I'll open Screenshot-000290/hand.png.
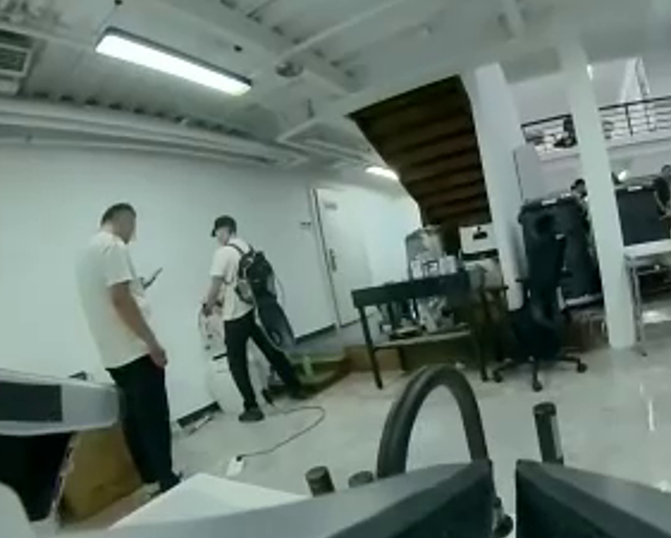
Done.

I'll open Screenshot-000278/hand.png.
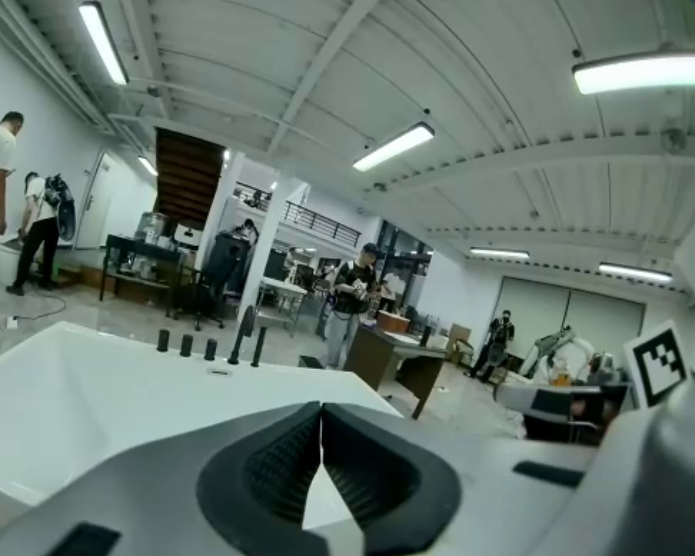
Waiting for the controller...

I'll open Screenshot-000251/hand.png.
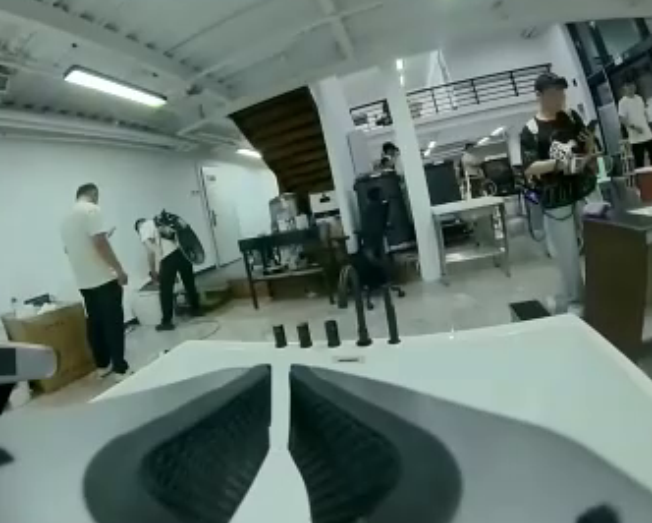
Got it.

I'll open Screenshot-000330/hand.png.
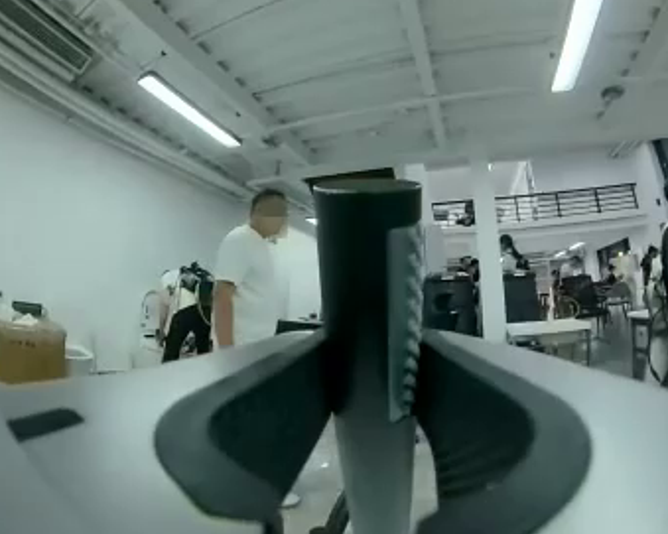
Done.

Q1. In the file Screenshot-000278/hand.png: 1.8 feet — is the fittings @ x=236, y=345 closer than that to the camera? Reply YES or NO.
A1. NO

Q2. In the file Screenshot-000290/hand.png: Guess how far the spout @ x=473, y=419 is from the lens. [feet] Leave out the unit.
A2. 1.3

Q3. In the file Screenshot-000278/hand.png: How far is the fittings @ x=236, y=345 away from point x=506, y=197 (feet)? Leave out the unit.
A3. 12.0

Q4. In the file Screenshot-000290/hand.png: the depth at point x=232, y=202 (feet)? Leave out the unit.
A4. 14.5

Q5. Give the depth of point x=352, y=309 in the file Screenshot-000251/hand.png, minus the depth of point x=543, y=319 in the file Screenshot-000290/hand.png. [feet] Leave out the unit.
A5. 3.3

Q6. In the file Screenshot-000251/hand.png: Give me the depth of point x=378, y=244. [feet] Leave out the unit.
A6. 9.5

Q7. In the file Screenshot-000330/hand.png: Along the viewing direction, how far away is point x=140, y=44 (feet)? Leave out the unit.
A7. 6.0

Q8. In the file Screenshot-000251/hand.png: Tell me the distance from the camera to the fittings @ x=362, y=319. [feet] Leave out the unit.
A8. 3.2

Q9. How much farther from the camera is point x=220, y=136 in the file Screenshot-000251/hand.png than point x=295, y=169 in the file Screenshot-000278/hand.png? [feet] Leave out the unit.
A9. 4.1

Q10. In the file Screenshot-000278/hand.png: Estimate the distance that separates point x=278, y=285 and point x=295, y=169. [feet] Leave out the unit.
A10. 6.4

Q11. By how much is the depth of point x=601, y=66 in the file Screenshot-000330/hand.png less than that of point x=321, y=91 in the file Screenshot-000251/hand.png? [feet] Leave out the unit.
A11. 6.7

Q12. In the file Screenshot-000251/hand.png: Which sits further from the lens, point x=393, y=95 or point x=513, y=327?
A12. point x=393, y=95

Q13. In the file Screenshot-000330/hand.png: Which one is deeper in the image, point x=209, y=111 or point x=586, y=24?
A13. point x=209, y=111

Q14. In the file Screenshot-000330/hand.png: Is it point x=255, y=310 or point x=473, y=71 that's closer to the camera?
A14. point x=255, y=310

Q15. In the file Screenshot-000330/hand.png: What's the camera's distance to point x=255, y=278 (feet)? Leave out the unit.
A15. 5.0

